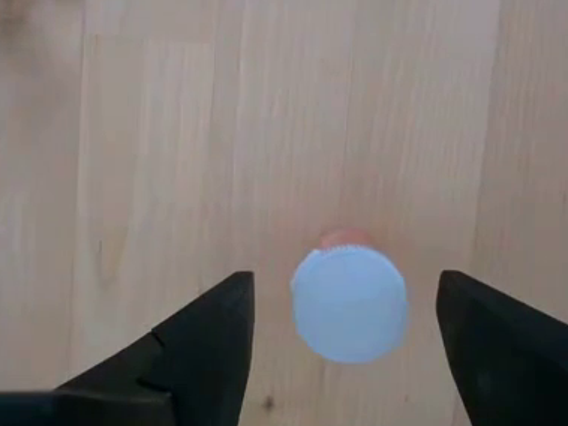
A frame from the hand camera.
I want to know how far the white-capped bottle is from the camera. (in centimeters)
I'd say 10.9 cm.
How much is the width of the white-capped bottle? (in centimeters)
Something like 2.6 cm.
